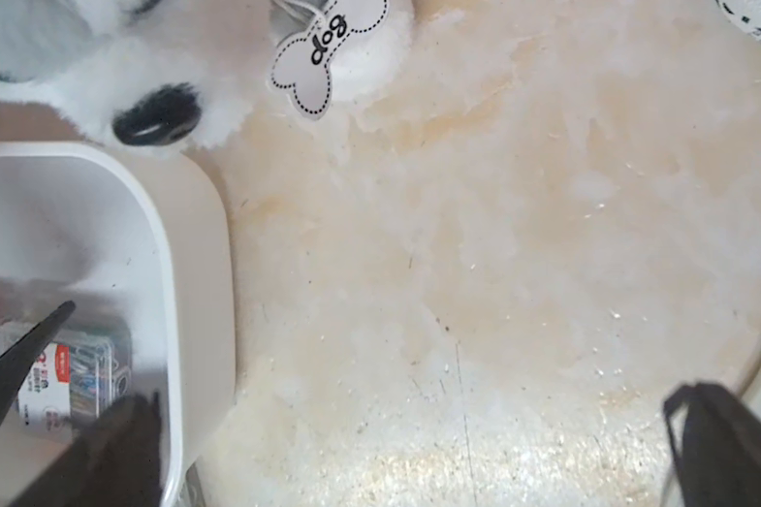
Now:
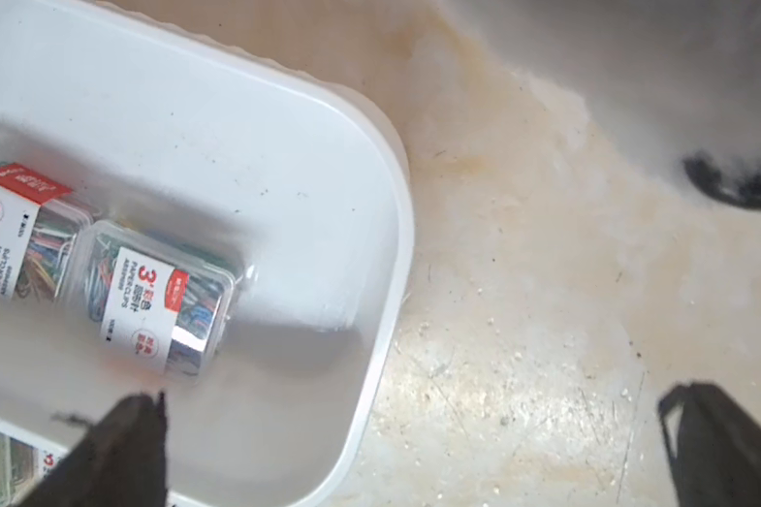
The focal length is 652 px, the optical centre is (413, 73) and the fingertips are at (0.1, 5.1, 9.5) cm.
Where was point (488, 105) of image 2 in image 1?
[268, 148]
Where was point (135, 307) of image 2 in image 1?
[38, 388]
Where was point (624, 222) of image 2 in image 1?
[400, 213]
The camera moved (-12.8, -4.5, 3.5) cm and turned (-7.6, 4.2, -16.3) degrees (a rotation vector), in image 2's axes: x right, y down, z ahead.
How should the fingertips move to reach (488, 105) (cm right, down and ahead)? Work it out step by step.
In image 1: (268, 148)
Lens distortion: small
Corrected for the turn = (268, 148) rotated by (7.6, -4.2, 16.3) degrees = (215, 12)
Disparity in x = 215 - 488 = -273 px
Pixels from centre = 215 - 413 = -198 px
Depth = (focal length * move right - pixels from centre * move ahead) / disparity = (652 * (-12.8) - (-198) * 3.5) / (-273) = (-8345.6 - (-693)) / (-273) = -7652.6 / (-273) = 28.0 cm
Right of the camera = (x - centre x) * depth / focal length = (488 - 413) * 28.0 / 652 = 3.2 cm
Down from the camera = (y - centre y) * depth / focal length = (105 - 73) * 28.0 / 652 = 1.4 cm
From the fingertips = (right, down, depth) - fingertips = (3.2, 1.4, 28.0) - (0.1, 5.1, 9.5) = (3.1, -3.7, 18.5) cm
Is that point where the fingertips would close? no
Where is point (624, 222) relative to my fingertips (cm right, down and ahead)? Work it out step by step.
In image 1: (400, 213)
Lens distortion: small
Corrected for the turn = (400, 213) rotated by (7.6, -4.2, 16.3) degrees = (327, 110)
Disparity in x = 327 - 624 = -297 px
Pixels from centre = 327 - 413 = -86 px
Depth = (focal length * move right - pixels from centre * move ahead) / disparity = (652 * (-12.8) - (-86) * 3.5) / (-297) = (-8345.6 - (-301)) / (-297) = -8044.6 / (-297) = 27.1 cm
Right of the camera ≈ 8.8 cm
Down from the camera ≈ 5.8 cm
From the fingertips = (right, down, depth) - fingertips = (8.8, 5.8, 27.1) - (0.1, 5.1, 9.5) = (8.7, 0.7, 17.6) cm
Is that point where the fingertips would close? no
